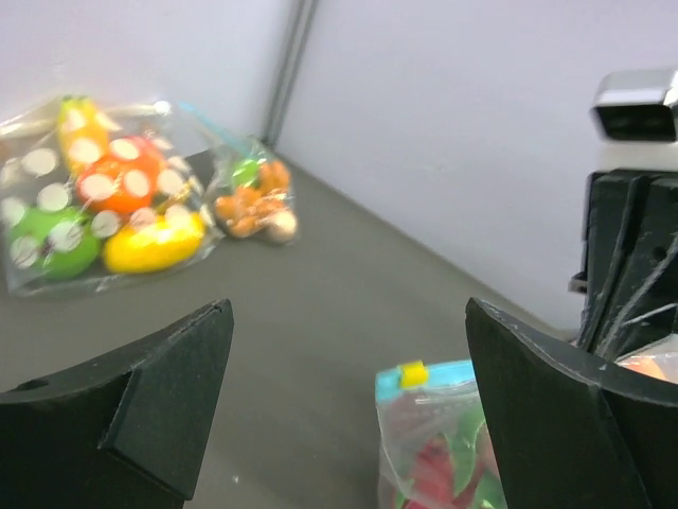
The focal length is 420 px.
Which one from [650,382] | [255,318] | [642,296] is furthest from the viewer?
[255,318]

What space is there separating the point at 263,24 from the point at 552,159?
523 millimetres

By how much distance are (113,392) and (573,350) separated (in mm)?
98

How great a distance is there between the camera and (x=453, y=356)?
57.7 cm

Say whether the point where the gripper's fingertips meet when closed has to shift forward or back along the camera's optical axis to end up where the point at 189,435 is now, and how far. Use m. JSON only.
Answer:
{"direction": "back", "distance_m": 0.038}

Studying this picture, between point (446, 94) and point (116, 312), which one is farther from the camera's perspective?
point (446, 94)

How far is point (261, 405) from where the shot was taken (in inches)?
16.81

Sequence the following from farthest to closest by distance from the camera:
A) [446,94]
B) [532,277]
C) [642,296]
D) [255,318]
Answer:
[532,277]
[446,94]
[255,318]
[642,296]

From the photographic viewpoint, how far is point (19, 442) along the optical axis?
2.17 inches

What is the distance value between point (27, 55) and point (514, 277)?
0.77 metres

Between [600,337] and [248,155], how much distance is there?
50.8 cm

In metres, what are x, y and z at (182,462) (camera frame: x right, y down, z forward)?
(-0.042, 0.054, 0.107)

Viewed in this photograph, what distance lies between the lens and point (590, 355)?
9.3 cm

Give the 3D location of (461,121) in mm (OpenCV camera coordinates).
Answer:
(196, -224, 692)

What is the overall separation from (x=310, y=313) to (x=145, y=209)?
0.23 meters

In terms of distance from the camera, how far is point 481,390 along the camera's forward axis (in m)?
0.13

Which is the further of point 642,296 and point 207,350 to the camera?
point 642,296

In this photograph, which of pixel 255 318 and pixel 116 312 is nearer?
pixel 116 312

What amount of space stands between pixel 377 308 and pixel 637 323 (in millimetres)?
382

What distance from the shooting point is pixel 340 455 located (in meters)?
0.42

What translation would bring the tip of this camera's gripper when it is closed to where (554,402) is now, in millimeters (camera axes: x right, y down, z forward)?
(42, 11, -66)

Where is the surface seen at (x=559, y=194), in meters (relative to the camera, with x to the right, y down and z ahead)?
(0.351, -0.099, 0.670)

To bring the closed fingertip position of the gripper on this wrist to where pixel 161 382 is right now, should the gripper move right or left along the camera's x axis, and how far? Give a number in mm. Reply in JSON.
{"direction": "left", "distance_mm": 43}

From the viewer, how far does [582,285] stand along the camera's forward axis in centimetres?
30.1

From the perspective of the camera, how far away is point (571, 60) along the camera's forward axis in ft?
1.92

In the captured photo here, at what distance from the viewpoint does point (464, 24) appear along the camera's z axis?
629 mm

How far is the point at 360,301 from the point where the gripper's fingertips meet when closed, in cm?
44.7
